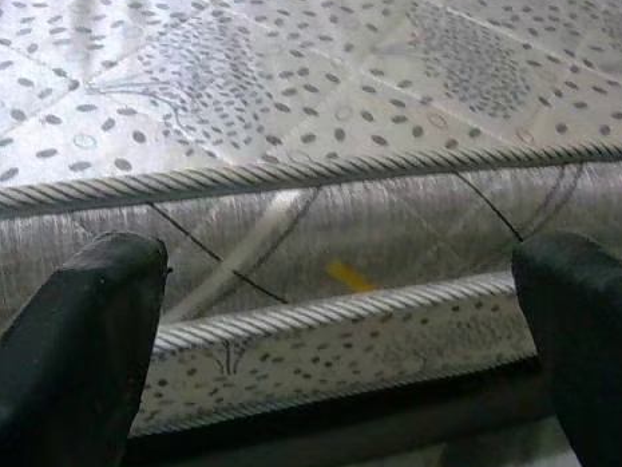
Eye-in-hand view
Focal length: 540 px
Determine the additional camera distance of the spot at x=206, y=345 over the spot at x=583, y=419. (in centimeters) Round it. 18 cm
Say how far the spot at x=187, y=422 is from the spot at x=583, y=419. (in centimeters) Round it. 31 cm
Distance from camera: which is greater, the spot at x=442, y=159 or the spot at x=187, y=422? The spot at x=187, y=422
Where along the depth axis is the spot at x=435, y=297, counting from the camera? (in centimeters) Round it. 29 cm
Give an estimate of the distance between the spot at x=435, y=297 and the spot at x=393, y=56. (in centimeters) Round it. 14 cm
Find the distance between the spot at x=483, y=79 and the camera. (in centimeters) Round it. 32 cm
How far is the spot at x=393, y=56 from me, looking through this camera? (in centimeters) Round it. 32 cm
